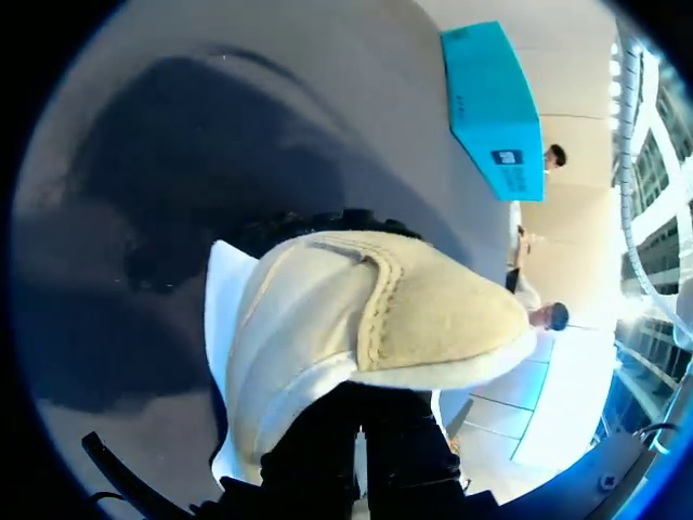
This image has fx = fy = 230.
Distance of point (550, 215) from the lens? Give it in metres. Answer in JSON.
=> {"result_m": 1.686}
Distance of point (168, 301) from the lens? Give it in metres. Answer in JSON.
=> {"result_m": 0.080}
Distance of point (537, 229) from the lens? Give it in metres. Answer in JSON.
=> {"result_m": 1.769}
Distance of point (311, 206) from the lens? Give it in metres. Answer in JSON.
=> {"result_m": 0.136}
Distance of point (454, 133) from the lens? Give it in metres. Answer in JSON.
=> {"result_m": 0.286}
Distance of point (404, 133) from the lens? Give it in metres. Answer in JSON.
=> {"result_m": 0.197}
